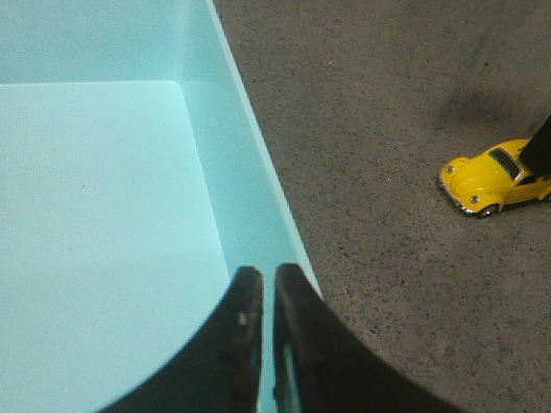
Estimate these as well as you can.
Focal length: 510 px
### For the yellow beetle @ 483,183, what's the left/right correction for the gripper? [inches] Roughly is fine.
Right by 7 in

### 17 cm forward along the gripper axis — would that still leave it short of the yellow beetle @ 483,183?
Yes

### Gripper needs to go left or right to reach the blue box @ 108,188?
Left

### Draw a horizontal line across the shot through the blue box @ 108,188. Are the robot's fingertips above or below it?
Below

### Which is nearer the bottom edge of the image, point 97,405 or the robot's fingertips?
Point 97,405

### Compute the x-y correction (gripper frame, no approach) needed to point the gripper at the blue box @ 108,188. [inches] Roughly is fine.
Left by 4 in and down by 2 in

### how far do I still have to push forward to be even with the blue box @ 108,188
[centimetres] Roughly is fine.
About 23 cm

